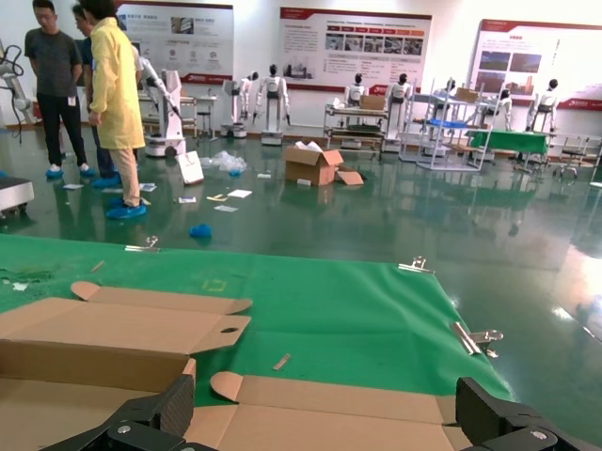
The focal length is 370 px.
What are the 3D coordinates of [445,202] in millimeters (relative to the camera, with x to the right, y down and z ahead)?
(1504, -270, 3885)

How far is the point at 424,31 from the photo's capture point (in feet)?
18.045

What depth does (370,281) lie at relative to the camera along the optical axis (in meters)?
0.726

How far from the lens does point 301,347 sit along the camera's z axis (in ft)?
1.737

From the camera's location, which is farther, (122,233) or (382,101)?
(382,101)

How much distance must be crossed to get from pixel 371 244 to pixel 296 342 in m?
2.224

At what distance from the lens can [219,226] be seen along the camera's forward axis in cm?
286.0

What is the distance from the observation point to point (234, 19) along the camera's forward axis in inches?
228.45

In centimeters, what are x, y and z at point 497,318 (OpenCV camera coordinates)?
(103.5, 48.6, 195.1)

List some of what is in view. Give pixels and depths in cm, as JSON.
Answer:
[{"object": "lid", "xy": [376, 427], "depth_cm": 40.1}]

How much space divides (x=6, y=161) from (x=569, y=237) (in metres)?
5.867

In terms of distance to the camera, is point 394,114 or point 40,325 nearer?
point 40,325

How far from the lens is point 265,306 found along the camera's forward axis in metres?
0.624

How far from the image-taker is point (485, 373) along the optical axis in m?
0.496

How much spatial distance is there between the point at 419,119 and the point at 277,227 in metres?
3.727

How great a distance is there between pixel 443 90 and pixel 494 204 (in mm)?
2322

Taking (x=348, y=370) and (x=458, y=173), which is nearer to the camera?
(x=348, y=370)

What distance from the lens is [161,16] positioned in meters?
5.698
